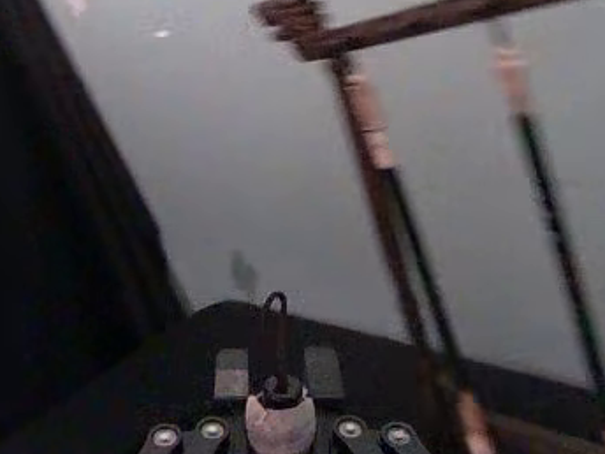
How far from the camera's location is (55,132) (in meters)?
0.962

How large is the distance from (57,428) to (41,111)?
17.02 inches

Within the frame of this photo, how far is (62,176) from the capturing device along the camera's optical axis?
983mm

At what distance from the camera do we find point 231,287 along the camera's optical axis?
37.71 inches

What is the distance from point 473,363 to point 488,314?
0.061m

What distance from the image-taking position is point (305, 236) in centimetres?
77.1

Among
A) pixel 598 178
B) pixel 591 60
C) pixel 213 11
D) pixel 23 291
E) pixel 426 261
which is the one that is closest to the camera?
pixel 426 261

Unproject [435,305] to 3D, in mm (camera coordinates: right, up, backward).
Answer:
(70, -41, -385)

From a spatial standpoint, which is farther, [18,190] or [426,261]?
[18,190]

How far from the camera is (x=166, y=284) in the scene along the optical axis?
106.6 cm

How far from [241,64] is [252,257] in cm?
27.2

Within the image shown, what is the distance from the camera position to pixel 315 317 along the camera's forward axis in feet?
2.736

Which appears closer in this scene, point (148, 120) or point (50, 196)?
point (148, 120)

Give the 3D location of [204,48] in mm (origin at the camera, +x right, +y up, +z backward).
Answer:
(-105, 192, -726)

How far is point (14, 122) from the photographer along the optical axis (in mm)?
940

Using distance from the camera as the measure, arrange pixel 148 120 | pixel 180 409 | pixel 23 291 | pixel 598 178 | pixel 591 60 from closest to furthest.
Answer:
pixel 591 60 < pixel 598 178 < pixel 180 409 < pixel 148 120 < pixel 23 291

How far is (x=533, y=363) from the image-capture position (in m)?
0.610

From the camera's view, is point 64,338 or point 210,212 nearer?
point 210,212

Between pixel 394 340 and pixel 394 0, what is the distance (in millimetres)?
357

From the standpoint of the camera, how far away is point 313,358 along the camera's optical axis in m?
0.162

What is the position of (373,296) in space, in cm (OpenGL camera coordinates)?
(7.2, -7.0, -73.3)

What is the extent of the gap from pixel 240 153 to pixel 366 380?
278mm

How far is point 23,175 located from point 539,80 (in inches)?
28.80
